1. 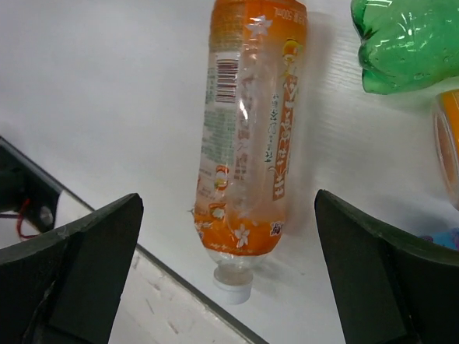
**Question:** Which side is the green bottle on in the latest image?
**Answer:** right

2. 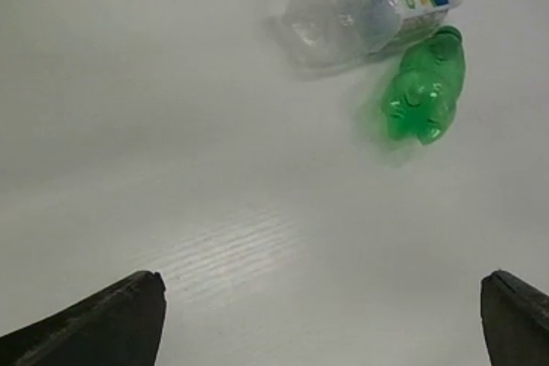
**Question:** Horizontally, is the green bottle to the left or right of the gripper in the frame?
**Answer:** right

